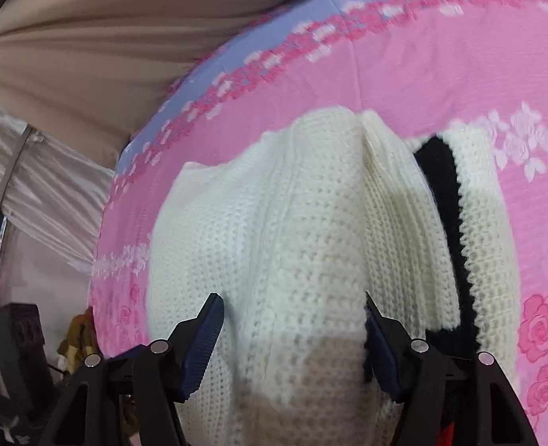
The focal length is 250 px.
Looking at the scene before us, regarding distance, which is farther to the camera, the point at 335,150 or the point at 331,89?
the point at 331,89

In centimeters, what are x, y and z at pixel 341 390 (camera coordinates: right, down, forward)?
(2.6, 6.6, 7.8)

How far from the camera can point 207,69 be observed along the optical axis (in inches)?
19.39

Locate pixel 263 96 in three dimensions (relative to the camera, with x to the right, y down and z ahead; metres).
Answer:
(-0.015, -0.167, 0.297)

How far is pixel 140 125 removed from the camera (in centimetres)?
79.0

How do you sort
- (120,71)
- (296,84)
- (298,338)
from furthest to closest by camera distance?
(120,71) > (296,84) > (298,338)

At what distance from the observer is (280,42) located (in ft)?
1.083

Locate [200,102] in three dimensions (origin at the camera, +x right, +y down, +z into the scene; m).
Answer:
(-0.147, -0.238, 0.433)

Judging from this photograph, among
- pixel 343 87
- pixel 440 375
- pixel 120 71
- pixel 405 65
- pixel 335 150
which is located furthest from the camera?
pixel 120 71

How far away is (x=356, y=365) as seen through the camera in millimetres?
84

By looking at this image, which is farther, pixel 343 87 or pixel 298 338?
pixel 343 87

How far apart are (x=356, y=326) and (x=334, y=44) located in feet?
1.040

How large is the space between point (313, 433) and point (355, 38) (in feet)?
1.175

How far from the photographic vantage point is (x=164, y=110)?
0.595 m

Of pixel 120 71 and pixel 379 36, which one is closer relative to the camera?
pixel 379 36

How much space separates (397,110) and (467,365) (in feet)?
0.617

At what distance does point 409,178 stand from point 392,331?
3.34 inches

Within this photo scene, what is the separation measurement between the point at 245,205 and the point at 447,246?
0.380ft

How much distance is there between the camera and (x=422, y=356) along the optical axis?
0.061 metres

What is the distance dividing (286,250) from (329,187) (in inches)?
1.40

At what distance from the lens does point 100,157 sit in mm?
737

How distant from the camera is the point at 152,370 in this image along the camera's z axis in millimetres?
61

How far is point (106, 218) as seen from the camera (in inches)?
27.34
